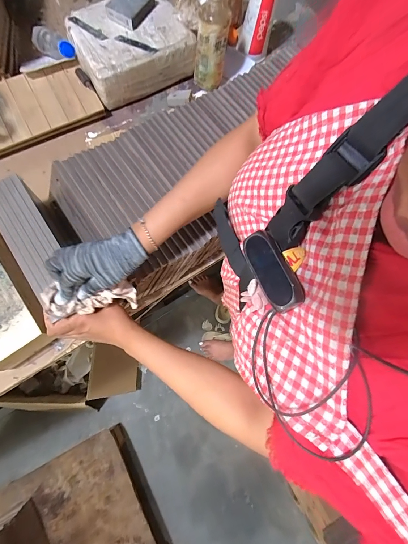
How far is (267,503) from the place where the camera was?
1273mm

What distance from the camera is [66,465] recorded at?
1.098 meters

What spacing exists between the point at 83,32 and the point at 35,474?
1.512m

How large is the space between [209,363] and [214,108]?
532 mm

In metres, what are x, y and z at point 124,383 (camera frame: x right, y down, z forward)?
(-0.351, 0.493, 1.177)

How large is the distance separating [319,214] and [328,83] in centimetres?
11.0

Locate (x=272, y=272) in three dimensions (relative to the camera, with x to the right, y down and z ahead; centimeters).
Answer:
(5.2, 0.1, 20.9)

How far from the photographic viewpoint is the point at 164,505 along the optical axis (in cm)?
121.8

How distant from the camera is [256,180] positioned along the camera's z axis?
265mm

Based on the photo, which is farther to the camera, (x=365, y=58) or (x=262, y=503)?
(x=262, y=503)

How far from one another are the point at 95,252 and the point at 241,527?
5.026 feet

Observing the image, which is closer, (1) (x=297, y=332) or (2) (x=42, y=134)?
(1) (x=297, y=332)

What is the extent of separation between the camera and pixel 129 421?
1.286 m

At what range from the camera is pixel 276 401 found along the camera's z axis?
0.196 meters

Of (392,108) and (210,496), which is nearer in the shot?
(392,108)

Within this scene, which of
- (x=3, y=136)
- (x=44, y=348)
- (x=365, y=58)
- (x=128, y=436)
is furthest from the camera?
(x=128, y=436)

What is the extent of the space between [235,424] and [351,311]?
0.221 meters

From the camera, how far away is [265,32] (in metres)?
0.703

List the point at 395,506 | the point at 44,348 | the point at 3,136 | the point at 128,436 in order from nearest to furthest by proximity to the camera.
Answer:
1. the point at 395,506
2. the point at 44,348
3. the point at 3,136
4. the point at 128,436

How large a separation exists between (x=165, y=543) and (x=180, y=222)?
1.457m

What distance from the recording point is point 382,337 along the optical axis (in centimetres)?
16.2

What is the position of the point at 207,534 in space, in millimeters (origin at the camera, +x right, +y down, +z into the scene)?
(14, 1216, 1241)

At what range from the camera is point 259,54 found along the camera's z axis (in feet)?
2.484
